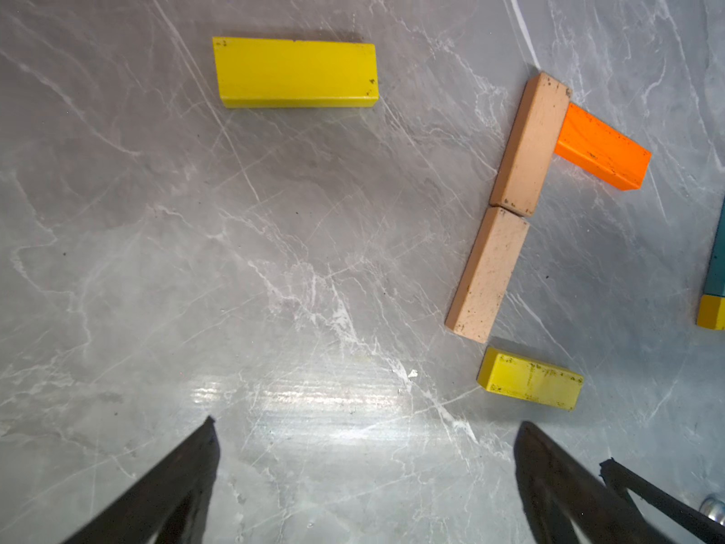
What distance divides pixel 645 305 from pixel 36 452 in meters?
0.458

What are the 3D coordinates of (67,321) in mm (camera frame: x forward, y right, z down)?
(173, -164, 26)

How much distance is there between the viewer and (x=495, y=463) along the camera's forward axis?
25.5 centimetres

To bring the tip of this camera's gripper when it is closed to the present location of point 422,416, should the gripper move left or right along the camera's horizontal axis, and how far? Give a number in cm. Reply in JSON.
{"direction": "right", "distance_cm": 4.4}

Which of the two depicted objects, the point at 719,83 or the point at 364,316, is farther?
the point at 719,83

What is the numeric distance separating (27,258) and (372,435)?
229mm

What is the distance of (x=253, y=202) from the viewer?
187 mm

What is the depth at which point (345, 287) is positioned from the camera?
0.207 m

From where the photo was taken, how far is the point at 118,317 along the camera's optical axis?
7.02 inches

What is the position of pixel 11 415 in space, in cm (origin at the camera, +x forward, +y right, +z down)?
(17.3, -19.4, 7.4)

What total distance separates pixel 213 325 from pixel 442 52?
22.3 cm

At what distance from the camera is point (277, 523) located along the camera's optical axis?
217mm

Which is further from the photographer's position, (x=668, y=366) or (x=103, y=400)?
(x=668, y=366)

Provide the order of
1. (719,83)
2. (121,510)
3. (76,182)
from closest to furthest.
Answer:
(121,510) → (76,182) → (719,83)

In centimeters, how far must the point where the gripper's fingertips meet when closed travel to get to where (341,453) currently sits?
14.6

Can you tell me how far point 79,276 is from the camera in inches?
6.75

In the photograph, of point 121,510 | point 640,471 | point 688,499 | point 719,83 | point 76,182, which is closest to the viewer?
point 121,510

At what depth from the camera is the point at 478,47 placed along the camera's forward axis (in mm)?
206

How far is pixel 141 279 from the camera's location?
0.179 metres

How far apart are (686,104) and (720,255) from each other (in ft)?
0.440

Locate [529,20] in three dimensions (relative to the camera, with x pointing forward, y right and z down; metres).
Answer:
(0.212, 0.120, -0.169)

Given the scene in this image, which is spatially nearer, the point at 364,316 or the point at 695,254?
the point at 364,316

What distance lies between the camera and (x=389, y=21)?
19.2 cm

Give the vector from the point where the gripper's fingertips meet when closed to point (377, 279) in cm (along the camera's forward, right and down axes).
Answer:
(11.5, 0.8, -4.5)

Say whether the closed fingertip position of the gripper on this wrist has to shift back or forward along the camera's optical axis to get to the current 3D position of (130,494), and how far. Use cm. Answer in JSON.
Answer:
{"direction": "back", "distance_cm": 3.0}

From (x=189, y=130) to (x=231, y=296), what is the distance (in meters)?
0.093

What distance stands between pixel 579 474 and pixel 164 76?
9.37 inches
